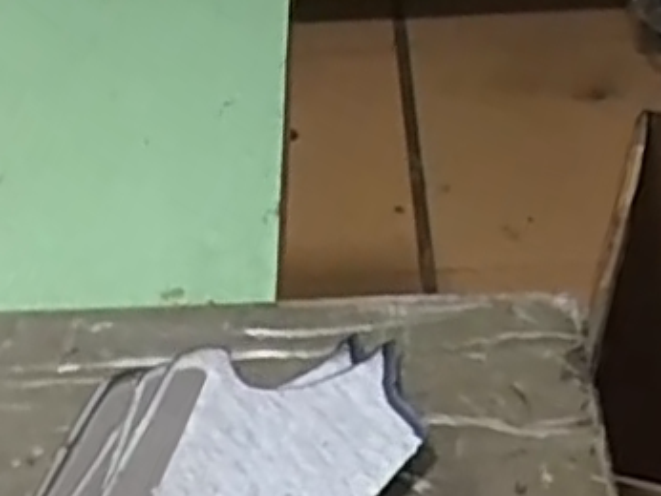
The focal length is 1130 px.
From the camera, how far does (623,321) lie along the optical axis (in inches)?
37.24

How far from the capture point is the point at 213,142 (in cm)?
66.7

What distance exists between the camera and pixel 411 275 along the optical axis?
1580mm

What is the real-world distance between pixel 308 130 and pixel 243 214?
1.100m

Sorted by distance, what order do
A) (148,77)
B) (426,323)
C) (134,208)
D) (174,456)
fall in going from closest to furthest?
(174,456) < (426,323) < (134,208) < (148,77)

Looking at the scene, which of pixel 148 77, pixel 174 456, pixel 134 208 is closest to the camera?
pixel 174 456

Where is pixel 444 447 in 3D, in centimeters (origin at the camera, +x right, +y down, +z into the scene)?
(4.6, 8.1, 46.3)

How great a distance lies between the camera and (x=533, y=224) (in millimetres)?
1725

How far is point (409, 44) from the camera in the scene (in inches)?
73.06

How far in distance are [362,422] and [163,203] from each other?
22.7 cm

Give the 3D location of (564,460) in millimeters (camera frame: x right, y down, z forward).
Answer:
(93, 85, 457)

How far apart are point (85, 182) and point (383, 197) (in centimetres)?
100.7

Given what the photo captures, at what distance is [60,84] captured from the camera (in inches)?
27.34

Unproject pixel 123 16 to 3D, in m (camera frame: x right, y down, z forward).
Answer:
(-0.141, -0.158, 0.759)

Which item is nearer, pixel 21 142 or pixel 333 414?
pixel 333 414

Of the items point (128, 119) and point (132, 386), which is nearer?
point (132, 386)

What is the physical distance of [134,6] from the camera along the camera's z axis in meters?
0.767

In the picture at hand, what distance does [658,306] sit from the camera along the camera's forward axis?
92.8 centimetres

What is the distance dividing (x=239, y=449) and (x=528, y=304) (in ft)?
0.478

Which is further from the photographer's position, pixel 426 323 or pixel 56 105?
pixel 56 105

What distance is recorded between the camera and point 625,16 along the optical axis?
1.909m

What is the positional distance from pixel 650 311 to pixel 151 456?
58.4cm

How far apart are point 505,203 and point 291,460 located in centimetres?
131.8
